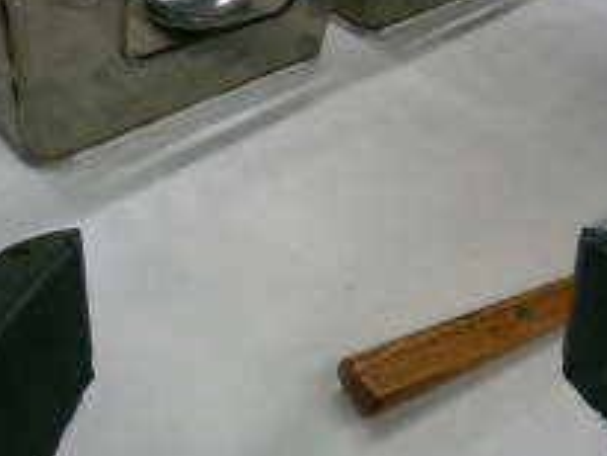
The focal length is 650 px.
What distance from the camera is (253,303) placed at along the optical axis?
192 millimetres

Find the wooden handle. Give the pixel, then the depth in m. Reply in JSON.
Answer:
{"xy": [457, 344], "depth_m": 0.180}

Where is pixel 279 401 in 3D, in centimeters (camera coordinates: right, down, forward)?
(-0.6, 4.6, 17.0)

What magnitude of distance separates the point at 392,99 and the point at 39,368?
9.14 inches

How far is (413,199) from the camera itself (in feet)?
0.79

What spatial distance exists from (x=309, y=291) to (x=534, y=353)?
0.233ft

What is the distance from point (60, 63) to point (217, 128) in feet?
0.23

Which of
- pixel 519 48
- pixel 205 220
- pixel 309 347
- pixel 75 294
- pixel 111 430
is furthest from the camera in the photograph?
pixel 519 48

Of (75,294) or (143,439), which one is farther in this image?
(143,439)

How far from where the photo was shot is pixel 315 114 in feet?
0.88

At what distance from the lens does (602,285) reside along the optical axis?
0.09 m

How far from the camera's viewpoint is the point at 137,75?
21.7 cm

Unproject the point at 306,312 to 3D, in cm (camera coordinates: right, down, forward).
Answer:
(0.1, 2.5, 19.3)

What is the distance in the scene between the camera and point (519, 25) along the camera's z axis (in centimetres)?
36.8

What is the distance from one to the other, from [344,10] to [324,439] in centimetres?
22.9

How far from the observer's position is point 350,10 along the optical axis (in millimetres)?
321

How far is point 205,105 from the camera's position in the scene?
0.26m

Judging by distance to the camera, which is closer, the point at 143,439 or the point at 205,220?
the point at 143,439
